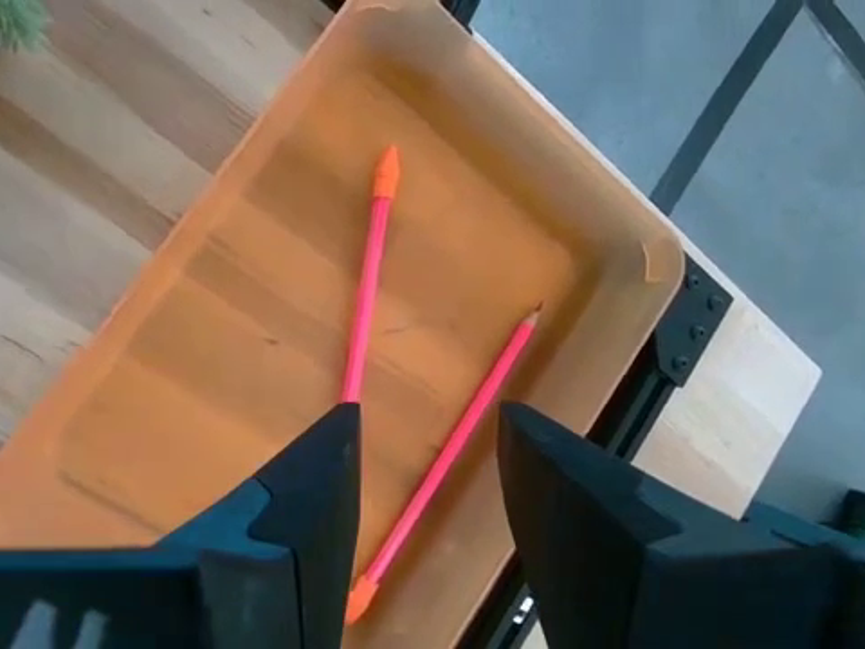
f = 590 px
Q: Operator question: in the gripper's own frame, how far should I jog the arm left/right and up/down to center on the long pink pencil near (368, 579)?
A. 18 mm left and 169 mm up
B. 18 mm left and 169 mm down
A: B.
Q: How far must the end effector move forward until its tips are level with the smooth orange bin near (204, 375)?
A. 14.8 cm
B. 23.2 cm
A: A.
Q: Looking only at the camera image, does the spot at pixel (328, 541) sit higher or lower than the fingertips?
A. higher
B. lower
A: B.
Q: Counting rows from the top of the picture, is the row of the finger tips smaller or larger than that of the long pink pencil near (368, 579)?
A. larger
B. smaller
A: B.
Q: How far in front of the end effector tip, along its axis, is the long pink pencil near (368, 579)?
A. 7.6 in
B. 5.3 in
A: B.
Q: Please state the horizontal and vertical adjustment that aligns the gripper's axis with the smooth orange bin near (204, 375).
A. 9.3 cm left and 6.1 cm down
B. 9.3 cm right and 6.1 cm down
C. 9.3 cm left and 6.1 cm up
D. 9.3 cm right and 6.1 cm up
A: A.
